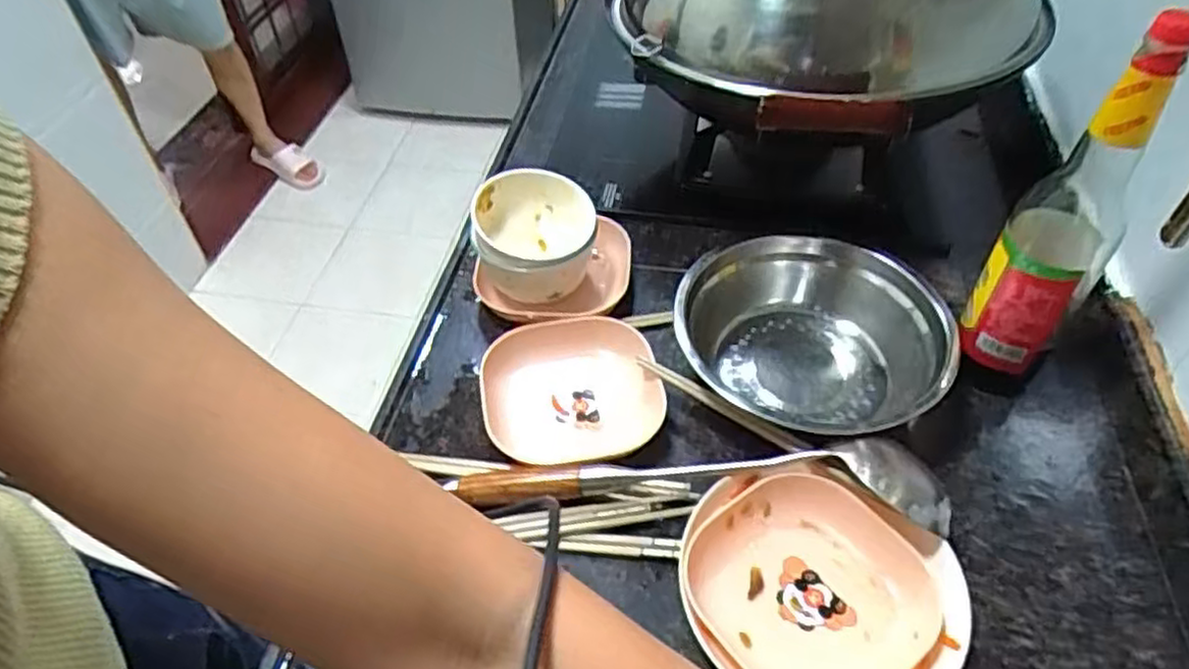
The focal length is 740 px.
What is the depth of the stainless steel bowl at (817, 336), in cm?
59.6
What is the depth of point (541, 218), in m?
0.637
